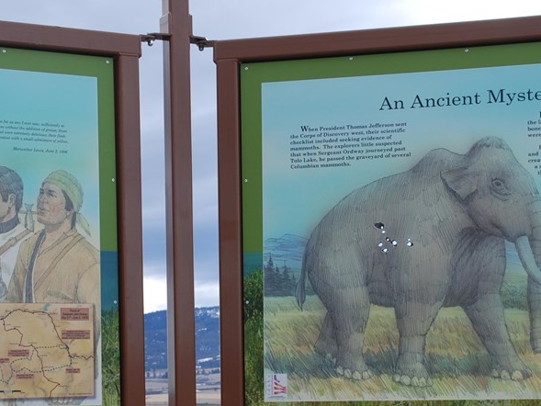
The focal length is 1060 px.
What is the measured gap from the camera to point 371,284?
19.6ft

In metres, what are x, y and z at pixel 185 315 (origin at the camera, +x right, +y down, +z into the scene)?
(-0.47, 0.63, 5.89)

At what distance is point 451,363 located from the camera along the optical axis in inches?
231

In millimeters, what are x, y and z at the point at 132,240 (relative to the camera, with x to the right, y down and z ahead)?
(-772, 209, 5933)

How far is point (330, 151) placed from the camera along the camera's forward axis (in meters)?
6.08

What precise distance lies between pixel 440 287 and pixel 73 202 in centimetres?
208

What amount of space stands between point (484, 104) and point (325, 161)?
3.08ft

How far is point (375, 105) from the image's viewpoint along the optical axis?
6.08 m

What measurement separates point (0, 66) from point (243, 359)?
2.12m

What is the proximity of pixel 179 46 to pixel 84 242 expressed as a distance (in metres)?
1.24

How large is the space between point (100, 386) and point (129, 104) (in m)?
1.59

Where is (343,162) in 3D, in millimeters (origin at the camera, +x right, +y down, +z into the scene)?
(415, -231, 6057)

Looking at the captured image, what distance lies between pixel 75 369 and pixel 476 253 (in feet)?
7.50

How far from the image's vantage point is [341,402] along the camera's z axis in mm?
5914

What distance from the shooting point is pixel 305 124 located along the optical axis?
611 centimetres

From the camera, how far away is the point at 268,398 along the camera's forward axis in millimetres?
5973

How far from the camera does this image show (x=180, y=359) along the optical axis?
588 cm

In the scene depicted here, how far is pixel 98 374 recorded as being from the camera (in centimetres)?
578
